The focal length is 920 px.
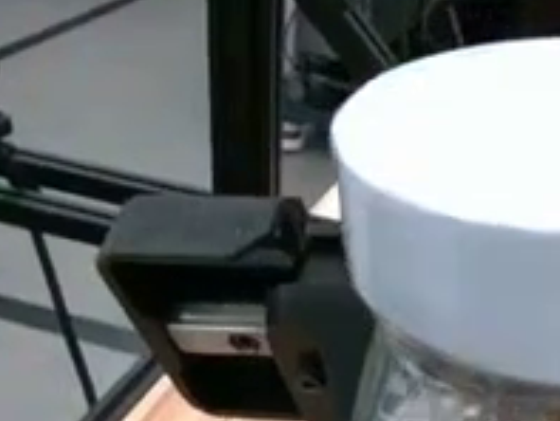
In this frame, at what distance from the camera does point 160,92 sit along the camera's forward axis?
125.77 inches

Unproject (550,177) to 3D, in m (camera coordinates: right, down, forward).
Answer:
(0.019, -0.002, 0.064)

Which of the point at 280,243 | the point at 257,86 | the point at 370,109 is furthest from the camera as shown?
the point at 257,86

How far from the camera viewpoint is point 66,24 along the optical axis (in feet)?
11.991

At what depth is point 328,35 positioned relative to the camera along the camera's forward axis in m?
0.548

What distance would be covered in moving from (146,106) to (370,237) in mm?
3075

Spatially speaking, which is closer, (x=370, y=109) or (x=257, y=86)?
(x=370, y=109)

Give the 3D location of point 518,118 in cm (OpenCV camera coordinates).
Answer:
(1.9, -0.8, 7.4)

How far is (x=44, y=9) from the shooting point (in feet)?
12.373

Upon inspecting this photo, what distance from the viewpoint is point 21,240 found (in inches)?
94.07

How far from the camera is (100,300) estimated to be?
2.131m

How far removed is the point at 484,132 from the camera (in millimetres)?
72

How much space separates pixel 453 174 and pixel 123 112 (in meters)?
3.037

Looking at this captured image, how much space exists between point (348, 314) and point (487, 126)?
8.2 centimetres

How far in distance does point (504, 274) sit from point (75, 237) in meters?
0.651

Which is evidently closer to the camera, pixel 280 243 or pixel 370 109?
pixel 370 109

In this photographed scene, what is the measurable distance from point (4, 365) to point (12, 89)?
1414 mm

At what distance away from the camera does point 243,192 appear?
62.4 centimetres

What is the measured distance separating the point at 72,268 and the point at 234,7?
5.757 feet

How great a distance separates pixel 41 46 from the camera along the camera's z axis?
11.479ft

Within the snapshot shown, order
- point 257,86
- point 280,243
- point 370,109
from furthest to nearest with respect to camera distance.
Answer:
point 257,86 → point 280,243 → point 370,109

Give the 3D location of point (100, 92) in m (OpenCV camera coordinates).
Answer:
(-0.536, -0.364, 3.179)
